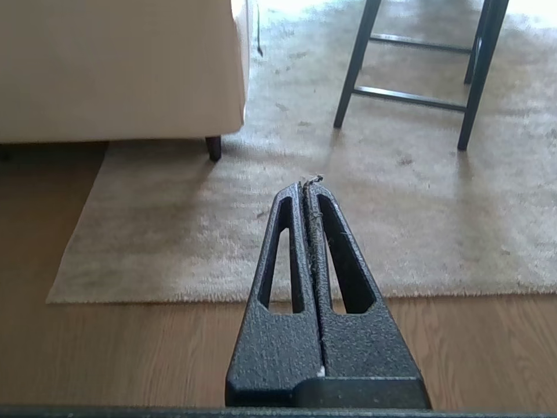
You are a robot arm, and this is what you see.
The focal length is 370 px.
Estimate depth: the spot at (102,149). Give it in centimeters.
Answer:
112.1 centimeters, roughly.
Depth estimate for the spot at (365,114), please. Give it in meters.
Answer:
Roughly 1.205 meters from the viewpoint.
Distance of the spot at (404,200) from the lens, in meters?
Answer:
That's 0.973 meters.
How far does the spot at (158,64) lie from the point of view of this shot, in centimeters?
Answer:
I'd say 78.8 centimeters.
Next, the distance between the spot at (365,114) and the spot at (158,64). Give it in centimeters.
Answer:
About 67.8 centimeters.
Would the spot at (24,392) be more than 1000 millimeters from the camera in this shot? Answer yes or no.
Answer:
No.
